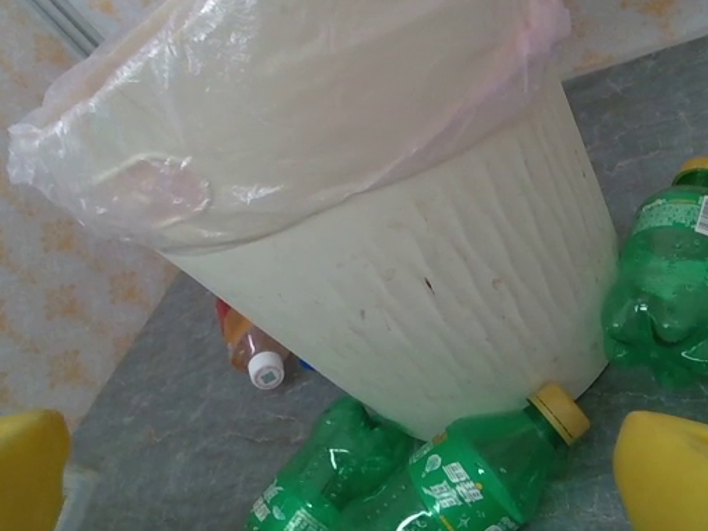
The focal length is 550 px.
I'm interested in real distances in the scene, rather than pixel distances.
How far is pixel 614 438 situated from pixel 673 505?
0.845 ft

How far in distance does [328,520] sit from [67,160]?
254 millimetres

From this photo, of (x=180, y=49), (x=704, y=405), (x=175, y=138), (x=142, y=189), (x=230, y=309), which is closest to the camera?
(x=180, y=49)

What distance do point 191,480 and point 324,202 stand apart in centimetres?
38.9

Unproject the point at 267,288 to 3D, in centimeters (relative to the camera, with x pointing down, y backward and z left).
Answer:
(1.0, -25.0, 4.0)

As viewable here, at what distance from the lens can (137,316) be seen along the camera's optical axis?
33.46 inches

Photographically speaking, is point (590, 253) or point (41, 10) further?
point (41, 10)

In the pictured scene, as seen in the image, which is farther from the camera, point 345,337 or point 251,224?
point 345,337

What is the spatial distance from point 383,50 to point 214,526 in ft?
1.34

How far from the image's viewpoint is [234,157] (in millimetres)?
187

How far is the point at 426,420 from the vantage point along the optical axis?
338 mm

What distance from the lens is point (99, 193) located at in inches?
8.24

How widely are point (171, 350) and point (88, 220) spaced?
48.2 cm

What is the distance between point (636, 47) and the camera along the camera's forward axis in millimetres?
529

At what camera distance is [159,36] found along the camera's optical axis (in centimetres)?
16.3

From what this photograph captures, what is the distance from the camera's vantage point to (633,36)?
53.2cm

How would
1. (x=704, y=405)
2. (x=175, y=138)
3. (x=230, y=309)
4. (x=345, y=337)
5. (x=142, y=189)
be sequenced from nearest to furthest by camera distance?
(x=175, y=138) → (x=142, y=189) → (x=345, y=337) → (x=704, y=405) → (x=230, y=309)

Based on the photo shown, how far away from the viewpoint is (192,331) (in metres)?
0.68

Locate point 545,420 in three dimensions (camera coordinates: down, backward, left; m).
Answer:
(0.083, -0.299, -0.103)

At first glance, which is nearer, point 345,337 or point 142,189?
point 142,189

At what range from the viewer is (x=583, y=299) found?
30.3cm

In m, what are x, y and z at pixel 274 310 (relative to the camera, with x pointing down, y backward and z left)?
(0.022, -0.269, 0.039)

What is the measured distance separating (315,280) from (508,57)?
0.12m
